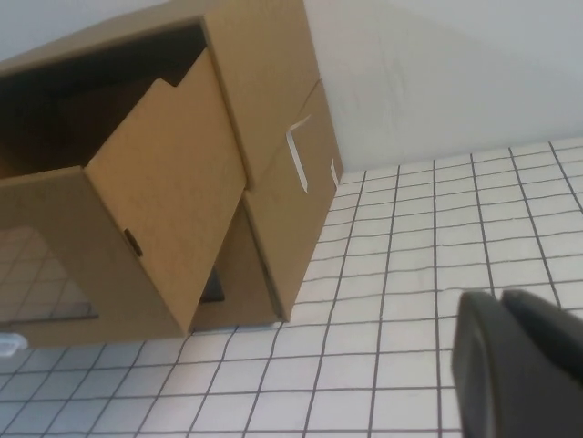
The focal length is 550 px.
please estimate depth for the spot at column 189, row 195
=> Roughly 371 millimeters
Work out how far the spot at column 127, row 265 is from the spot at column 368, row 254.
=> Roughly 323 millimeters
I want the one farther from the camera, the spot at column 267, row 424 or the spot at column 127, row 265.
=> The spot at column 267, row 424
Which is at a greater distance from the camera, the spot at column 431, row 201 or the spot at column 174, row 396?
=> The spot at column 431, row 201
